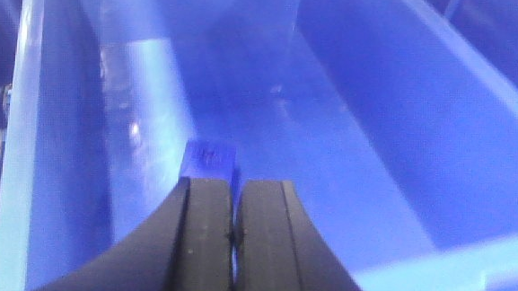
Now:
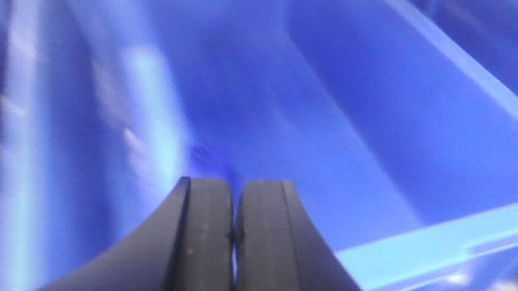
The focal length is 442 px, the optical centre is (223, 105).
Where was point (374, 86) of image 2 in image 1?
[388, 90]
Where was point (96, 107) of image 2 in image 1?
[98, 96]
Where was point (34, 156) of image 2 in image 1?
[30, 152]
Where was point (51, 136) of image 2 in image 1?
[50, 129]
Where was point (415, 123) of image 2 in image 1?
[429, 131]
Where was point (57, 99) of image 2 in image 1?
[58, 89]
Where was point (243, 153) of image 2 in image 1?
[248, 152]
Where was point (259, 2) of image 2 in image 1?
out of view
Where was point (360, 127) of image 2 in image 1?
[370, 131]
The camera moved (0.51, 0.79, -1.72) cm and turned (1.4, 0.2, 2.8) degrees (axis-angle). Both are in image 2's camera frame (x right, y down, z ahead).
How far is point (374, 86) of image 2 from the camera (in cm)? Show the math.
Match in image 1: (388, 90)
Lens distortion: small
With the camera's turn undone = (388, 90) rotated by (-1.4, -0.2, -2.8) degrees = (385, 93)
Shift in x = 385 - 374 = 11 px
Pixels from centre = 385 - 223 = 162 px
Depth = (focal length · move right - pixels from centre · move ahead) / shift = (442 · 0.51 - 162 · (-1.72)) / 11 = (225.42 - (-278.64)) / 11 = 504.06 / 11 = 45.8 cm
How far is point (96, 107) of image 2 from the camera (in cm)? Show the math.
Match in image 1: (98, 96)
Lens distortion: small
With the camera's turn undone = (98, 96) rotated by (-1.4, -0.2, -2.8) degrees = (96, 113)
Shift in y = 113 - 107 = 6 px, too small to triangulate
Depth ≈ 55.5 cm
